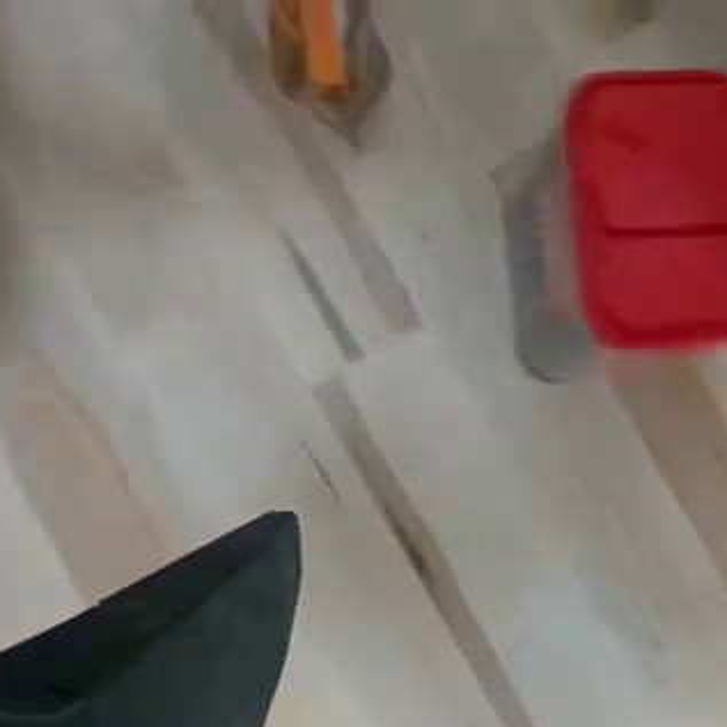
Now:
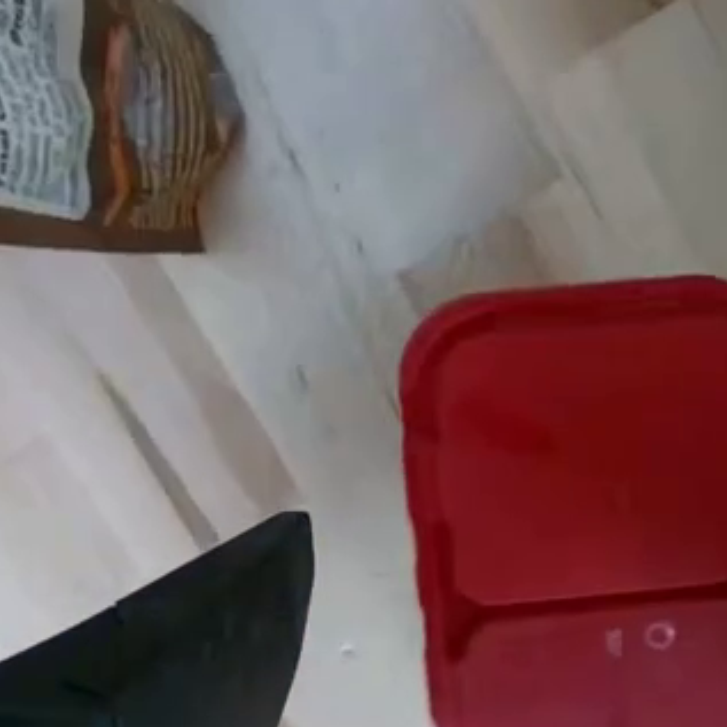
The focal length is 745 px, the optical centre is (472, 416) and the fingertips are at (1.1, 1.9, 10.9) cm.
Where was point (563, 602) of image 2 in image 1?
[659, 229]
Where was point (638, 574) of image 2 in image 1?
[695, 216]
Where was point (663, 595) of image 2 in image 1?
[709, 228]
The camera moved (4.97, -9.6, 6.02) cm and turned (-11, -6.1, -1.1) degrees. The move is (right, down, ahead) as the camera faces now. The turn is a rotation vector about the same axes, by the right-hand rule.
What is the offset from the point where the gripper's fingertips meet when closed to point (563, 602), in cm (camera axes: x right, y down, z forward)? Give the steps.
Same point in image 1: (659, 229)
Lens distortion: small
Without the rotation = (659, 229) rotated by (11, 6.1, 1.1) degrees = (769, 62)
Disparity in y = 62 − 602 = -540 px
Pixels from centre = 62 − 416 = -354 px
Depth = (focal length × move down − pixels from centre × move ahead) ÷ disparity = (745 × (-9.6) − (-354) × 6.02) ÷ (-540) = (-7152 − (-2131.08)) ÷ (-540) = -5020.92 ÷ (-540) = 9.3 cm
Right of the camera = (x − centre x) × depth ÷ focal length = (563 − 472) × 9.3 ÷ 745 = 1.1 cm
Down from the camera = (y − centre y) × depth ÷ focal length = (602 − 416) × 9.3 ÷ 745 = 2.3 cm
Offset = (right, down, depth) − fingertips = (1.1, 2.3, 9.3) − (1.1, 1.9, 10.9) = (0.0, 0.4, -1.6) cm
Is that point where the fingertips would close? yes
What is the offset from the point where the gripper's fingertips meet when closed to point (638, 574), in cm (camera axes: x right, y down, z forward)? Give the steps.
Same point in image 1: (695, 216)
Lens distortion: small
Without the rotation = (695, 216) rotated by (11, 6.1, 1.1) degrees = (812, 46)
Disparity in y = 46 − 574 = -528 px
Pixels from centre = 46 − 416 = -370 px
Depth = (focal length × move down − pixels from centre × move ahead) ÷ disparity = (745 × (-9.6) − (-370) × 6.02) ÷ (-528) = (-7152 − (-2227.4)) ÷ (-528) = -4924.6 ÷ (-528) = 9.3 cm
Right of the camera = (x − centre x) × depth ÷ focal length = (638 − 472) × 9.3 ÷ 745 = 2.1 cm
Down from the camera = (y − centre y) × depth ÷ focal length = (574 − 416) × 9.3 ÷ 745 = 2.0 cm
Offset = (right, down, depth) − fingertips = (2.1, 2.0, 9.3) − (1.1, 1.9, 10.9) = (1.0, 0.1, -1.6) cm
Is that point where the fingertips would close? yes
